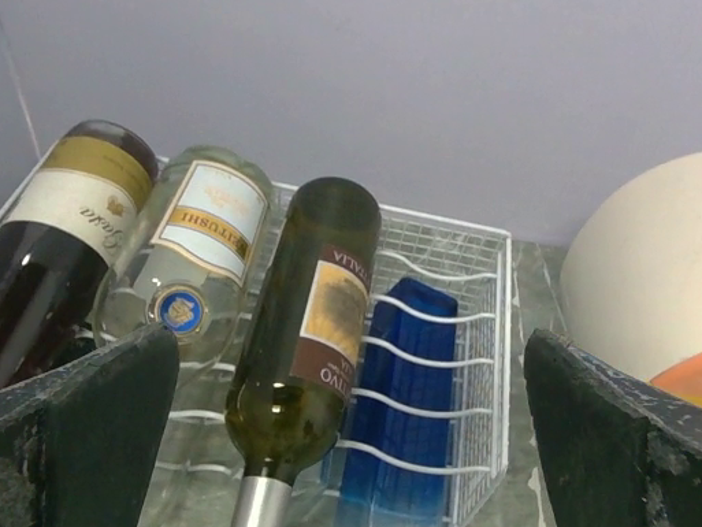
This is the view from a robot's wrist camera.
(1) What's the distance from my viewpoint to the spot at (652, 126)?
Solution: 562 mm
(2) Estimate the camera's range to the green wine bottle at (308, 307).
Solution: 369 mm
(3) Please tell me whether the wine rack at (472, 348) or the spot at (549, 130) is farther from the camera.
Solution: The spot at (549, 130)
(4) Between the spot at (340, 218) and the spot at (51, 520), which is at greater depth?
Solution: The spot at (340, 218)
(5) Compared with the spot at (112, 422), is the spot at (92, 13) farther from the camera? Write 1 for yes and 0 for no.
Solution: 1
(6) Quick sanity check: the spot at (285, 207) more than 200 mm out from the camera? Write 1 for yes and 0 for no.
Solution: 1
